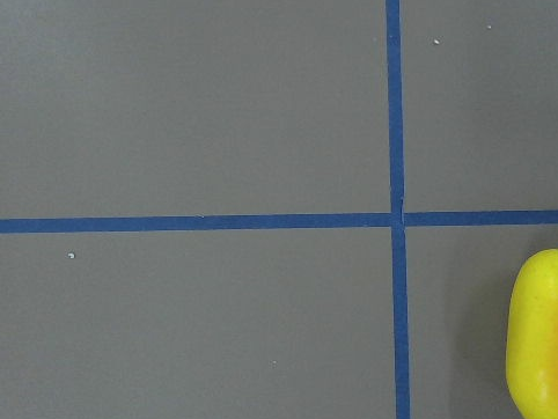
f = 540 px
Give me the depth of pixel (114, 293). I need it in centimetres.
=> About 39.3 centimetres.
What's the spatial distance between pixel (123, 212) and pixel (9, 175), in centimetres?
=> About 8.8 centimetres, straight-line.
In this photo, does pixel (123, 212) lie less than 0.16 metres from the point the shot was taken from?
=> No.
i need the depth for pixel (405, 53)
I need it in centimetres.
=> Roughly 38.2 centimetres.
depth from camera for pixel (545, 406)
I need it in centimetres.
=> Around 33.3 centimetres.
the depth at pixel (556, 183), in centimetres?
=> 37.7 centimetres.
